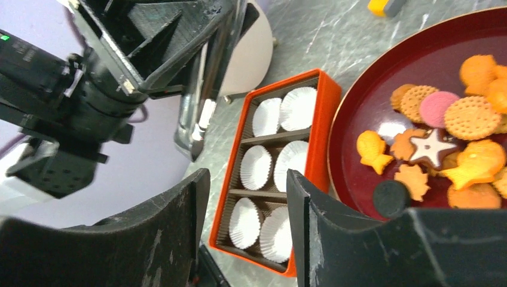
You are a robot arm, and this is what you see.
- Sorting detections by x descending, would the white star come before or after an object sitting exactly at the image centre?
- before
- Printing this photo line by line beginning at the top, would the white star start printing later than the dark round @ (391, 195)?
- no
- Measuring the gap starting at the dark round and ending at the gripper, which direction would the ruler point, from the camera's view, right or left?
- left
